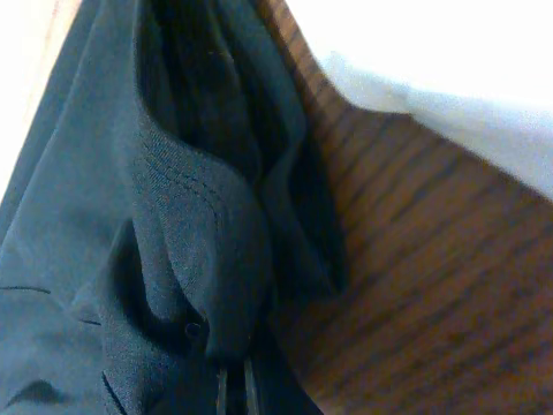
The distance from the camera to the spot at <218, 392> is six centimetres.
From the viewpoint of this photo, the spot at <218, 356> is seven centimetres away.
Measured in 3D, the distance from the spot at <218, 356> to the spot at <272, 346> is one centimetre.
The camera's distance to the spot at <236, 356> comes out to seven centimetres.
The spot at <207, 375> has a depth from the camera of six centimetres.
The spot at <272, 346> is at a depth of seven centimetres.
